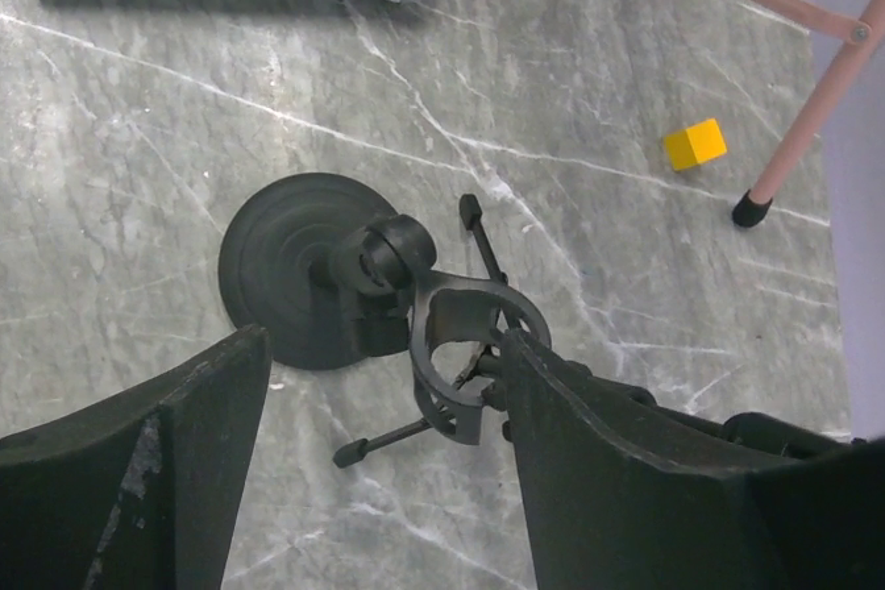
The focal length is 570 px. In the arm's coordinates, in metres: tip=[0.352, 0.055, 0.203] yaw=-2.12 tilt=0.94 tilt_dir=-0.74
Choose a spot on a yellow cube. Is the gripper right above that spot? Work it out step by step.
Yellow cube: pixel (697, 145)
Where the gripper would land: (343, 328)
Error right in the picture ≈ 0.252 m
Error up in the picture ≈ 0.113 m
Picture right, in the arm's axes = (cos(yaw), sin(yaw)) = (cos(-2.12), sin(-2.12)) = (-0.522, -0.853)
Picture up, in the arm's axes = (-sin(yaw), cos(yaw)) = (0.853, -0.522)
Move = error right × picture right + error up × picture up = 0.252 × (-0.522, -0.853) + 0.113 × (0.853, -0.522) = (-0.035, -0.274) m
Target = tip + move = (0.352, 0.055) + (-0.035, -0.274) = (0.317, -0.219) m
Distance to move = √((-0.035)² + (-0.274)²) = 0.276 m
Lined up (within 0.02 m)? 0.276 ≥ 0.02, so no
